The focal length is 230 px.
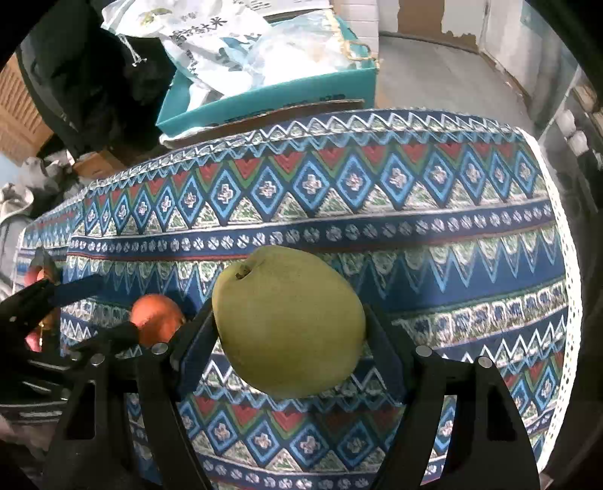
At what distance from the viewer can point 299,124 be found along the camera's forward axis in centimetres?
18.6

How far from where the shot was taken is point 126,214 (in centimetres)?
21.6

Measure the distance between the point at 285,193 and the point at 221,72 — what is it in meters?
0.30

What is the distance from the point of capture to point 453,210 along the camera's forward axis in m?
0.15

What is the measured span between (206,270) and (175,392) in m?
0.14

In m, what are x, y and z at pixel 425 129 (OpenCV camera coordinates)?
(0.118, -0.101, 0.162)

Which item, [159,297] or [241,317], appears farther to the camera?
[159,297]

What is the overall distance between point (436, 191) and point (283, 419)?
21.3 cm

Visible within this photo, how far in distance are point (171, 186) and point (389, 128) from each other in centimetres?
21.1

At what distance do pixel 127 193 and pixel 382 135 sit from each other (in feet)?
0.91

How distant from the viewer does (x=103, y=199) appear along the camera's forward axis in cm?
22.7

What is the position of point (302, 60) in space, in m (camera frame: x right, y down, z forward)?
(0.016, -0.277, 0.272)

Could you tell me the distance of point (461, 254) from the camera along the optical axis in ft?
0.48

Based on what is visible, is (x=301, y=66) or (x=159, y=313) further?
(x=301, y=66)

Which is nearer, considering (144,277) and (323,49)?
(144,277)

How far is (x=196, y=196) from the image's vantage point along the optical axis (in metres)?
0.20

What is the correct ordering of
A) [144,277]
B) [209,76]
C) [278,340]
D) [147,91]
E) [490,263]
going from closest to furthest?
[278,340]
[490,263]
[144,277]
[209,76]
[147,91]

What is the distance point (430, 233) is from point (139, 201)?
0.28 metres

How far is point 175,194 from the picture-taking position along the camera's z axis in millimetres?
202

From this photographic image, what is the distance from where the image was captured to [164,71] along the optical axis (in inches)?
13.00

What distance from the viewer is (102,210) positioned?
0.23 metres

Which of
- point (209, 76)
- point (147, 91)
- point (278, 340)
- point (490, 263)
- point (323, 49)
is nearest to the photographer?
point (278, 340)

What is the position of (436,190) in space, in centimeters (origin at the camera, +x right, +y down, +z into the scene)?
(11.6, -4.3, 15.8)
